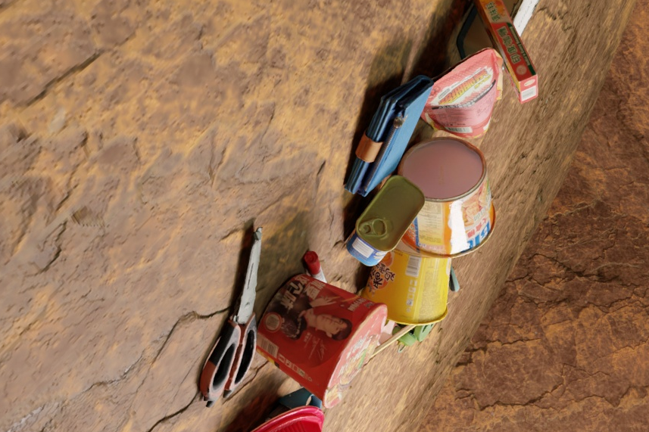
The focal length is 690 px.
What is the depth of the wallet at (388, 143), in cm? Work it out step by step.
Opposite edges: (419, 74), (359, 194)
True span ≈ 15.7 cm
Span in the image = sqrt((419 - 359)^2 + (194 - 74)^2) = 134 px
Distance from the camera = focal length * true span / span in the image = 690 * 15.7 / 134 = 80.8 cm
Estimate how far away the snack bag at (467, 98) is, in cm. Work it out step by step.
Opposite edges: (490, 48), (455, 136)
True span ≈ 12.6 cm
Span in the image = sqrt((490 - 455)^2 + (136 - 48)^2) = 95 px
Distance from the camera = focal length * true span / span in the image = 690 * 12.6 / 95 = 91.5 cm
